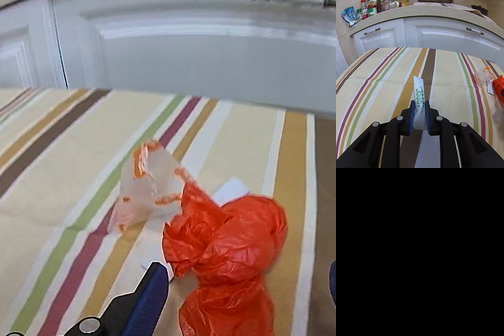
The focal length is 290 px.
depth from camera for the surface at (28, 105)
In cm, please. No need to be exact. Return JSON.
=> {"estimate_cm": 39}
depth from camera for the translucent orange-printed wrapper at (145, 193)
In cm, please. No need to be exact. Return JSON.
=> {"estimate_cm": 16}
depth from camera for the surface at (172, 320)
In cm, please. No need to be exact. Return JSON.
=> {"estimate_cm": 13}
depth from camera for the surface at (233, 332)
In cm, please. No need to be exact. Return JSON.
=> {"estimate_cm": 9}
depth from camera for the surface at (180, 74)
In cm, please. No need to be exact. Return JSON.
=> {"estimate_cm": 45}
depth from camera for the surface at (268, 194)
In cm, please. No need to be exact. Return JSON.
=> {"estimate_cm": 20}
